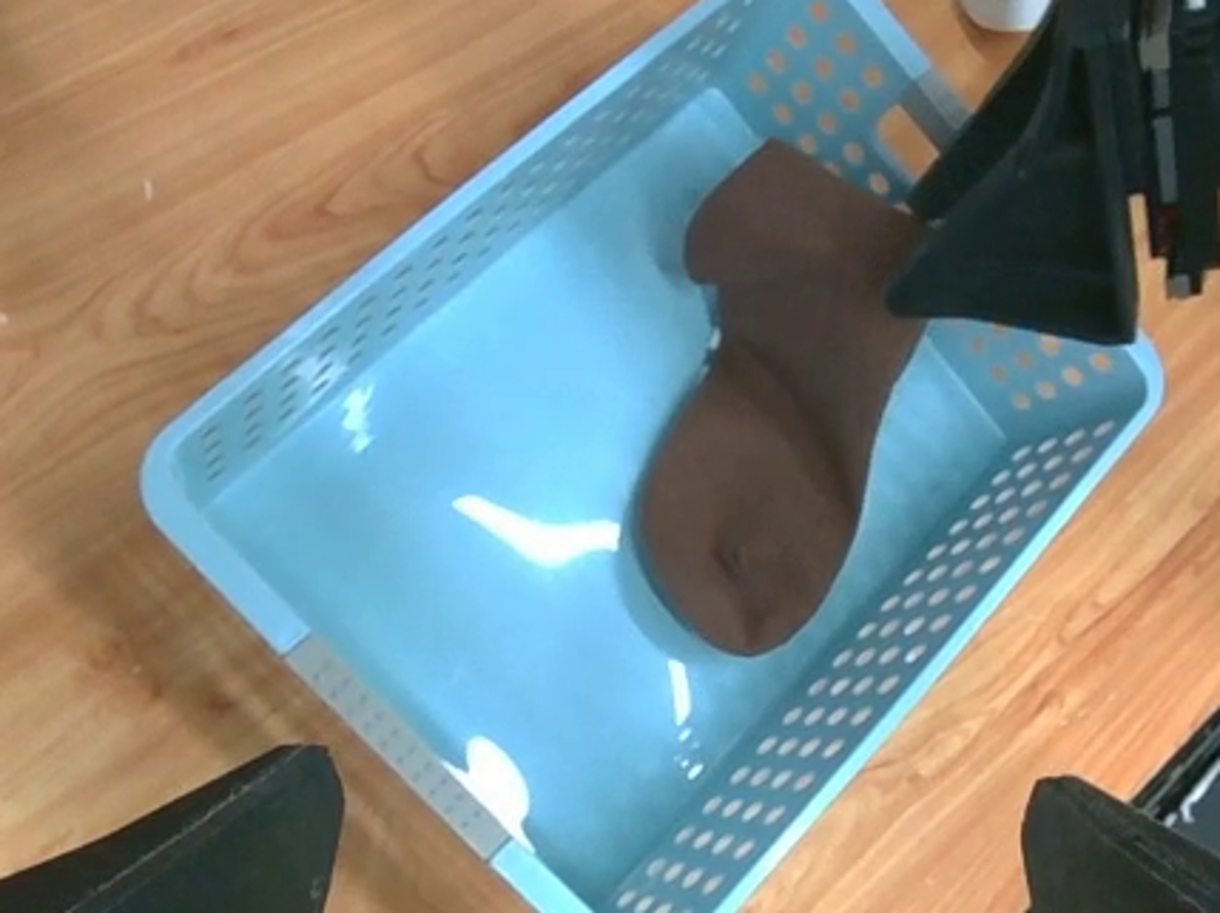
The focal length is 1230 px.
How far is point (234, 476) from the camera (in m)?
0.404
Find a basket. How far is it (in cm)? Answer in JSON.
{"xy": [388, 487], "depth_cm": 42.5}
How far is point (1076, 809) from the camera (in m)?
0.129
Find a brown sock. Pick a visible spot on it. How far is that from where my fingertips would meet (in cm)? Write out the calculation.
Where the fingertips would meet: pixel (667, 783), depth: about 14.9 cm
Brown sock: pixel (746, 516), depth: about 45.0 cm
Ahead = object depth - fingertip depth = 45.0 - 14.9 = 30.1 cm
Right of the fingertips: about 2.8 cm
Down from the fingertips: about -6.0 cm
Distance = sqrt(ahead^2 + right^2 + down^2) = sqrt(30.1^2 + 2.8^2 + (-6.0)^2) = 30.8 cm
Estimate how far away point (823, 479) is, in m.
0.457
